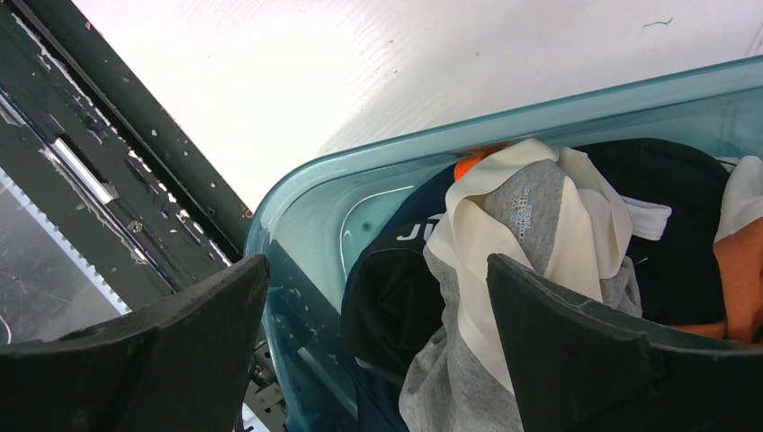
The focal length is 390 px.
**Compared with the white cloth near column 470, row 236, is the teal bin near column 324, row 211 on the right or the left in the picture?
1. right 2. left**
2.

**Hey, if I nudge the gripper 20 centimeters forward, are the fingertips going to end up short of the teal bin near column 324, row 211?
1. Yes 2. No**
2.

**When the white cloth near column 470, row 236 is the comparison point, does the teal bin near column 324, row 211 sit farther from the camera or closer to it?
1. closer 2. farther**
2.

